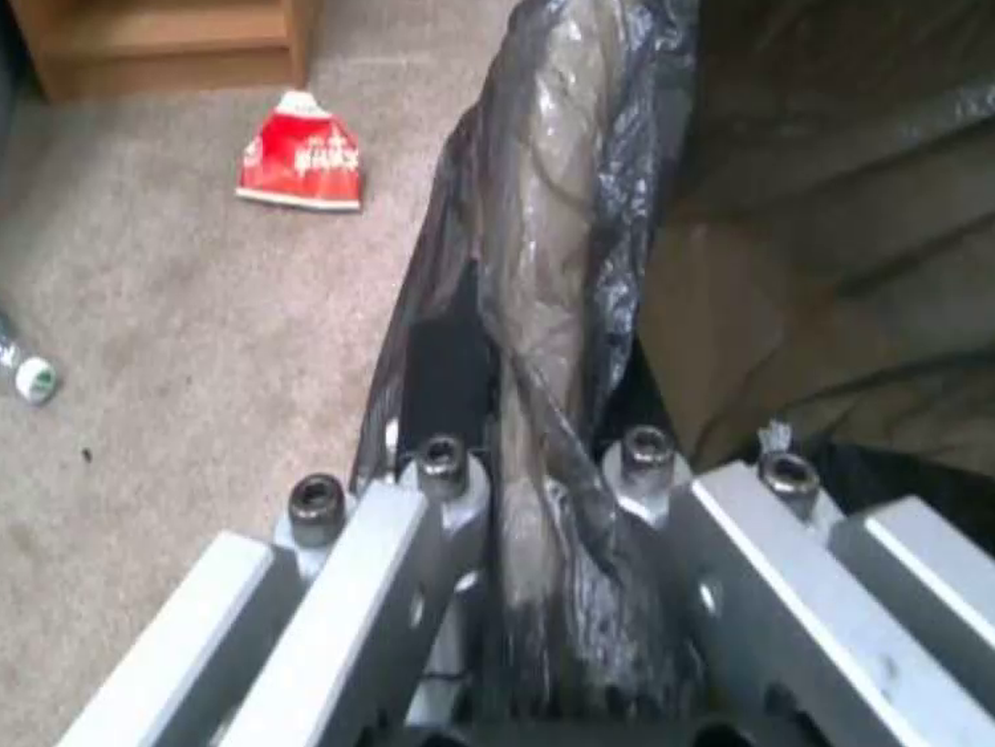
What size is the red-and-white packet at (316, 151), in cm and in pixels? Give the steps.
Actual size: about 14.8 cm
Endpoints: (250, 143), (359, 157)
Apparent size = sqrt((359 - 250)^2 + (157 - 143)^2) = 110 px
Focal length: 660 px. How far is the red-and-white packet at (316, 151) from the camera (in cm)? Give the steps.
Depth = focal length * actual size / apparent size = 660 * 14.8 / 110 = 88.8 cm
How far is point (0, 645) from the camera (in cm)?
54.0
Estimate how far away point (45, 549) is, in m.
0.588
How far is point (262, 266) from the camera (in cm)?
80.0
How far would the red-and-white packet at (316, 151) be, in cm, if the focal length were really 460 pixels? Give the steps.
Depth = focal length * actual size / apparent size = 460 * 14.8 / 110 = 61.9 cm
